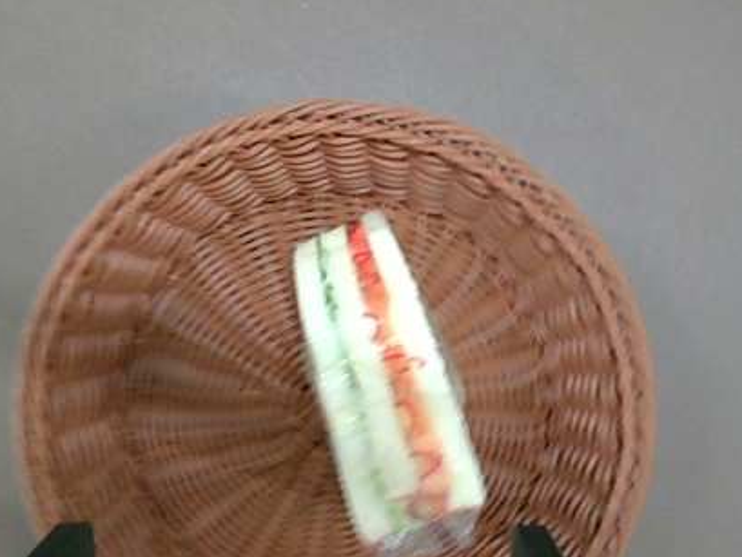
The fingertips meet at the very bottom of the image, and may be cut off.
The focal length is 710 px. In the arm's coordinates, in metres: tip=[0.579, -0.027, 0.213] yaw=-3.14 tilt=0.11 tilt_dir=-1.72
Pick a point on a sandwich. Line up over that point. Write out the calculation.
Sandwich: pixel (385, 392)
Spot straight below the gripper: (323, 432)
Offset right in the image ≈ 0.024 m
Offset up in the image ≈ 0.015 m
Image right, in the arm's axes = (cos(yaw), sin(yaw)) = (cos(-3.14), sin(-3.14)) = (-1.000, -0.002)
Image up, in the arm's axes = (-sin(yaw), cos(yaw)) = (0.002, -1.000)
Move = offset right × image right + offset up × image up = 0.024 × (-1.000, -0.002) + 0.015 × (0.002, -1.000) = (-0.024, -0.015) m
Goal = tip + move = (0.579, -0.027) + (-0.024, -0.015) = (0.555, -0.042) m
Distance to move = √((-0.024)² + (-0.015)²) = 0.028 m
Lined up to begin with (within 0.02 m)? 0.028 ≥ 0.02, so no
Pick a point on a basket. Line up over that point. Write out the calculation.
Basket: pixel (138, 410)
Spot straight below the gripper: (323, 432)
Offset right in the image ≈ -0.098 m
Offset up in the image ≈ -0.009 m, after correcting for the viewing angle (in raw pixels, the point is above the landing spot)
Image right, in the arm's axes = (cos(yaw), sin(yaw)) = (cos(-3.14), sin(-3.14)) = (-1.000, -0.002)
Image up, in the arm's axes = (-sin(yaw), cos(yaw)) = (0.002, -1.000)
Move = offset right × image right + offset up × image up = -0.098 × (-1.000, -0.002) + (-0.009) × (0.002, -1.000) = (0.098, 0.009) m
Goal = tip + move = (0.579, -0.027) + (0.098, 0.009) = (0.677, -0.018) m
Distance to move = √(0.098² + 0.009²) = 0.098 m
Lined up to begin with (within 0.02 m)? 0.098 ≥ 0.02, so no
